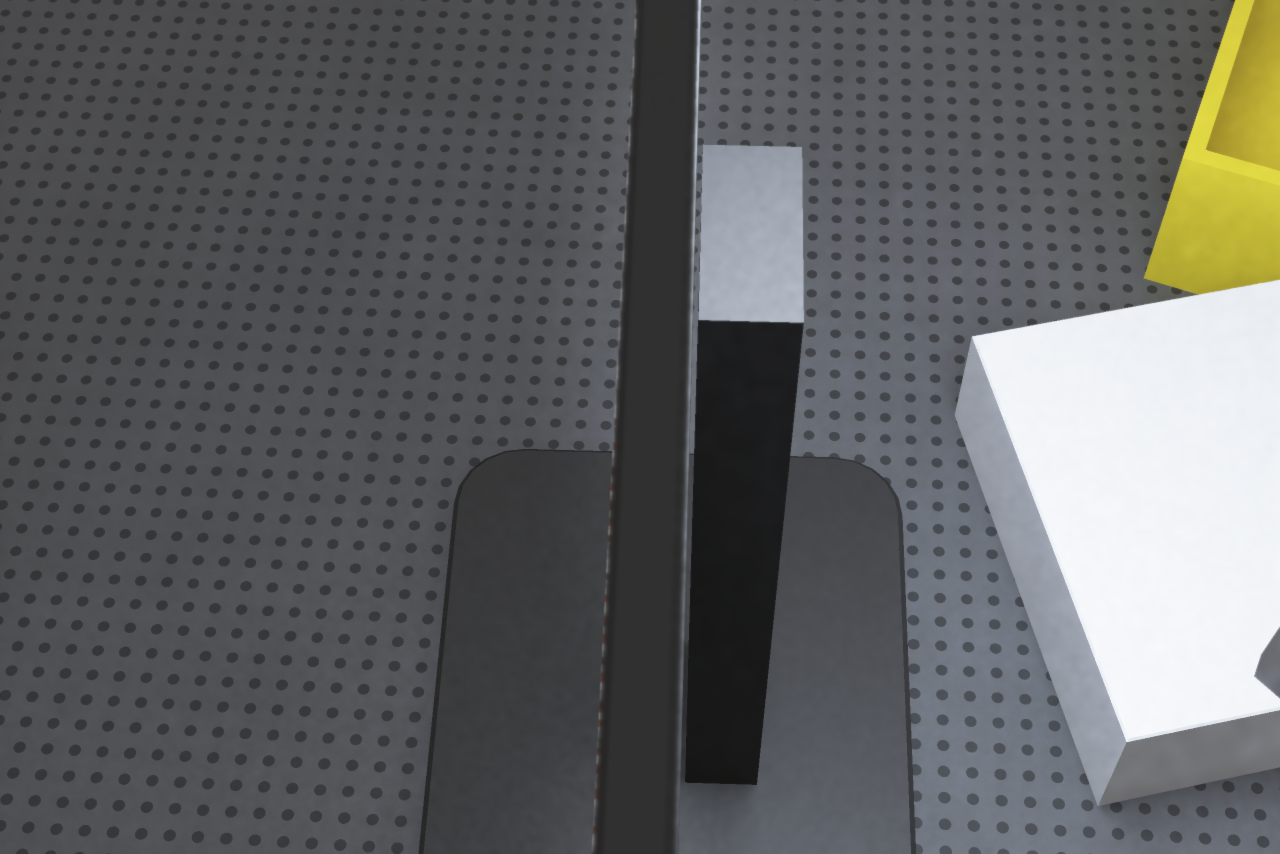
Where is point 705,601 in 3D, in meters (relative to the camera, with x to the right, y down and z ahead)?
(0.019, 0.051, 0.602)

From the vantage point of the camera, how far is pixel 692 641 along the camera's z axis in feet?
2.044

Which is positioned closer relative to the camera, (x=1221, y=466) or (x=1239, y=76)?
(x=1221, y=466)

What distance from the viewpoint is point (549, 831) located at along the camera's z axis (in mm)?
701

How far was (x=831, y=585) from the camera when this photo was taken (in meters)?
0.754

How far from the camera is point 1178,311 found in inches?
30.19

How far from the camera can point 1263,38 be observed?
91.4cm

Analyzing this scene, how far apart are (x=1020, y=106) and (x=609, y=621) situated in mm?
720

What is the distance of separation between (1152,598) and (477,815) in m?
0.243

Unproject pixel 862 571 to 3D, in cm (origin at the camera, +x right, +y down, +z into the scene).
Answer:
(8.2, 5.3, 75.7)

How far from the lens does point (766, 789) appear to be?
27.93 inches

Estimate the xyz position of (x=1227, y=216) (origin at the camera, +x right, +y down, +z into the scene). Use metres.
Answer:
(0.229, -0.082, 0.797)

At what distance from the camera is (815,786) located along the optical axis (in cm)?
71.0

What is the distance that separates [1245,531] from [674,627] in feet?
1.773

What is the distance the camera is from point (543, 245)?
33.69 inches

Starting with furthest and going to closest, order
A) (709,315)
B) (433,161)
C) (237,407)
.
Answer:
1. (433,161)
2. (237,407)
3. (709,315)

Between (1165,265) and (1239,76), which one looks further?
(1239,76)

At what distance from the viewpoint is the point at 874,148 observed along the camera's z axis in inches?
34.81

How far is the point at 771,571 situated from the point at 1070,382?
8.32 inches

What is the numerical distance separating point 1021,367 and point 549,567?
189mm

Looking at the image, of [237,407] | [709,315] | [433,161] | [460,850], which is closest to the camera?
[709,315]

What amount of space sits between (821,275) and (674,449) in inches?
24.66
